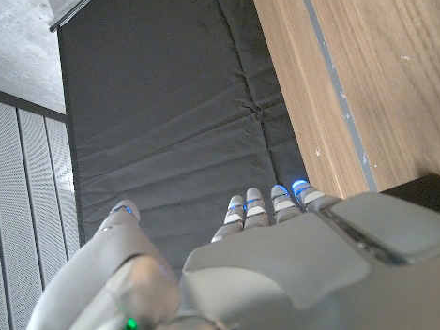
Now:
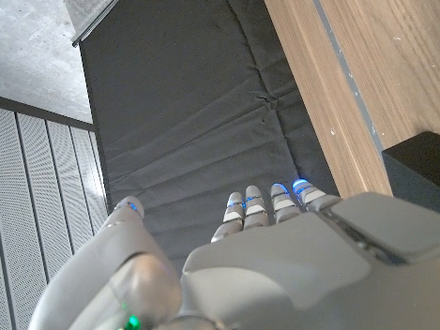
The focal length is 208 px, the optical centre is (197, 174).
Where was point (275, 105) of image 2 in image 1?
[260, 116]
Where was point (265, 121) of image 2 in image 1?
[249, 132]
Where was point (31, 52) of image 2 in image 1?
[1, 32]
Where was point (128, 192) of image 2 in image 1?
[101, 195]
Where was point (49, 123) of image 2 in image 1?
[21, 112]
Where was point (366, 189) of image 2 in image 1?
hidden
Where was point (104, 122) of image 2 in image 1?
[79, 117]
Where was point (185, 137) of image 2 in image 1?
[165, 141]
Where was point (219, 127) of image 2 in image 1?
[201, 133]
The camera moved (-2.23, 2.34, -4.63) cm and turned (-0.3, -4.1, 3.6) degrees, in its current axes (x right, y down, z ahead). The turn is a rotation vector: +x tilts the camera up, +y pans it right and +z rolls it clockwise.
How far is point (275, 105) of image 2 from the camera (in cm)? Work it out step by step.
Same point in image 1: (260, 116)
Lens distortion: small, but non-square pixels can throw off triangulation
Depth by eye ≈ 64.8 cm
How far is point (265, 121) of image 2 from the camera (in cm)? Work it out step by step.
Same point in image 1: (249, 132)
Lens distortion: small
With the camera's turn undone = (249, 132) rotated by (0.3, 4.1, -3.6) degrees = (262, 126)
Disparity in y = 126 - 121 = 5 px, too small to triangulate
Depth by eye ≈ 66.3 cm
